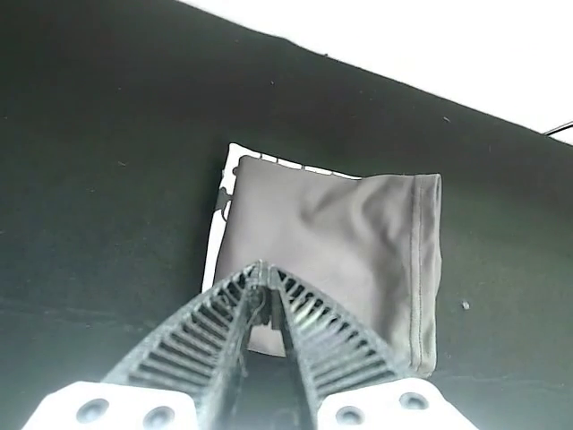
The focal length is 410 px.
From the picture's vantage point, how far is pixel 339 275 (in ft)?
1.087

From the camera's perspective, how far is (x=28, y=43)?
35.8 cm

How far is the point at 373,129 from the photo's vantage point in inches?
17.28

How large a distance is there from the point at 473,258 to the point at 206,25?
0.365 meters

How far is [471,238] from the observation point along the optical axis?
0.432 m

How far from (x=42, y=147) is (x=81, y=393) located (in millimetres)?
317

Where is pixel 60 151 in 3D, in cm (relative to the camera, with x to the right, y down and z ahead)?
(-18.3, -4.7, 33.8)

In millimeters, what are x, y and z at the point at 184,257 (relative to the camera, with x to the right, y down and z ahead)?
(-82, 41, 342)

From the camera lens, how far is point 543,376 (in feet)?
1.334

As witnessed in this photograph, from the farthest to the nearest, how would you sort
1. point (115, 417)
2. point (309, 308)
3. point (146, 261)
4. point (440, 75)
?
point (440, 75) → point (146, 261) → point (309, 308) → point (115, 417)

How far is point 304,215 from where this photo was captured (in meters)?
0.339

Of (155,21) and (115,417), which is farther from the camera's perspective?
(155,21)

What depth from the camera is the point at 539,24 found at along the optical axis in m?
0.357

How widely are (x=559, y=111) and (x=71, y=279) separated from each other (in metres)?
0.527

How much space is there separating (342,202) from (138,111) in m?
0.201

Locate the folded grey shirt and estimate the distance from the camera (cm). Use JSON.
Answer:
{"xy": [358, 242], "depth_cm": 34.3}

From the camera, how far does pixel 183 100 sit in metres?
0.384

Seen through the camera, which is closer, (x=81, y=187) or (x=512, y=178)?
(x=81, y=187)

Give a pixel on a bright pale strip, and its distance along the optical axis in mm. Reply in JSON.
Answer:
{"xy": [429, 44], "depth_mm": 407}
